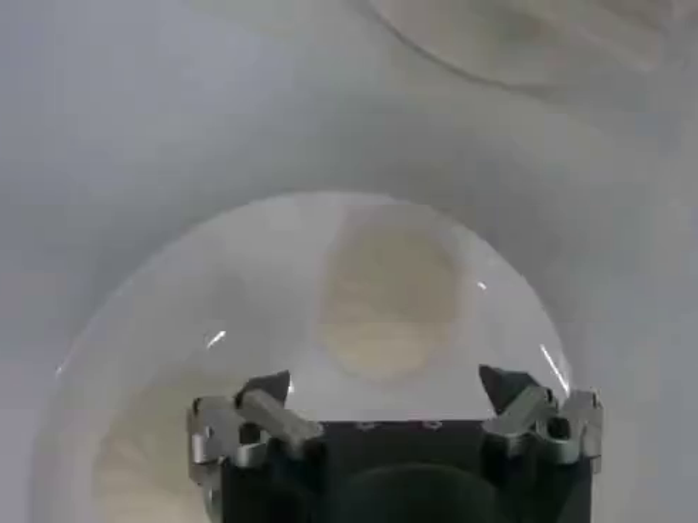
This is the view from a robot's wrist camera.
The baozi seen at (388, 307): less than 20 inches from camera? (yes/no)
Answer: yes
The baozi seen at (388, 307) to the point at (80, 270), how far? Round it.
Answer: 7 inches
How far away does the point at (329, 158) sit from the point where this was shot? Round it.
Answer: 11 inches
At what distance from the camera does the point at (343, 179) appear? Round it.
Answer: 11 inches
The point at (526, 203) — depth? Round it.
Answer: 12 inches
how far apart the point at (343, 179) and the point at (415, 179)
Round it.
Answer: 2 inches
Would the point at (80, 270) be more than 5 inches from the camera in this shot? (yes/no)
Answer: yes
Checking: how far is the point at (329, 158) from the point at (526, 203)? Round it.
Answer: 5 inches
